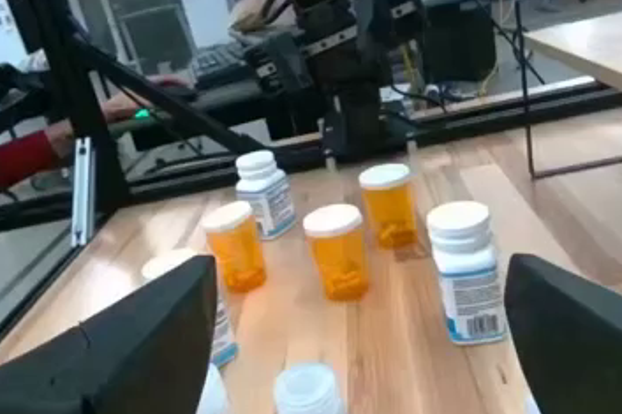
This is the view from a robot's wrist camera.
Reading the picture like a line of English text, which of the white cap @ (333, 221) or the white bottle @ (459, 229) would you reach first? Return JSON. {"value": "the white cap"}
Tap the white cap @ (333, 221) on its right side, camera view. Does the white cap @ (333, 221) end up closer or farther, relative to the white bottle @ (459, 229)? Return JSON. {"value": "farther"}
